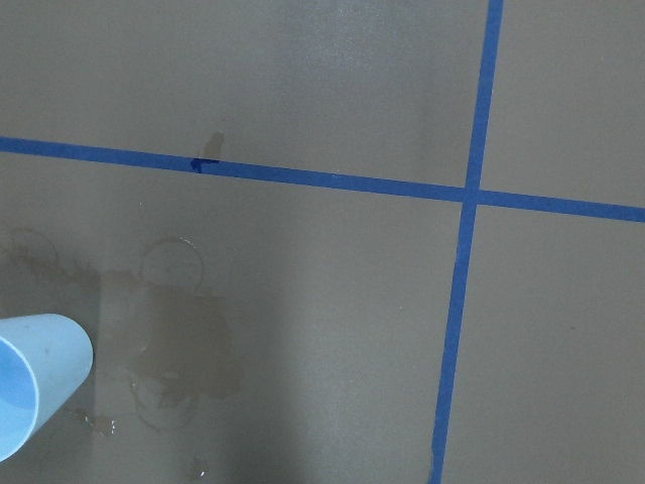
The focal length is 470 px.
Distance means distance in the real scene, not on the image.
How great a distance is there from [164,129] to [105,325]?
14.3cm

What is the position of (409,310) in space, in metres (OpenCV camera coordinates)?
(0.061, 0.049, 0.328)

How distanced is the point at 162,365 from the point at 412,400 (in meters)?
0.179

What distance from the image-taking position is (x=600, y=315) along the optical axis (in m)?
0.329

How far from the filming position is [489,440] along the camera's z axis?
33.4 centimetres

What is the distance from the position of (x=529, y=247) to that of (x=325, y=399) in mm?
180

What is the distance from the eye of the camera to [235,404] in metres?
0.331

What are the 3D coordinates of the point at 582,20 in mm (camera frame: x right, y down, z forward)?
(177, -150, 316)

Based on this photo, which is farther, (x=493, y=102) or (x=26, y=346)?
(x=493, y=102)

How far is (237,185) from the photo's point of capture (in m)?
0.321

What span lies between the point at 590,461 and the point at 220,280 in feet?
0.973

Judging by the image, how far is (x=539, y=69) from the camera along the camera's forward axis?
318 millimetres

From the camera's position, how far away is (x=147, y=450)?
0.332 m

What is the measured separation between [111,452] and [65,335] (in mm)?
98

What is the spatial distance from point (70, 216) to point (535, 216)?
324mm

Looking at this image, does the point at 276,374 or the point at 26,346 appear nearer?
the point at 26,346

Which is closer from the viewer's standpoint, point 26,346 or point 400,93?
point 26,346

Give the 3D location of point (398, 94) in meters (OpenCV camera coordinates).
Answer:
(0.052, -0.100, 0.319)

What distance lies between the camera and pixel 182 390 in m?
0.330

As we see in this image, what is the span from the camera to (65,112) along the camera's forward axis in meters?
0.317

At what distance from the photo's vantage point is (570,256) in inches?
12.85
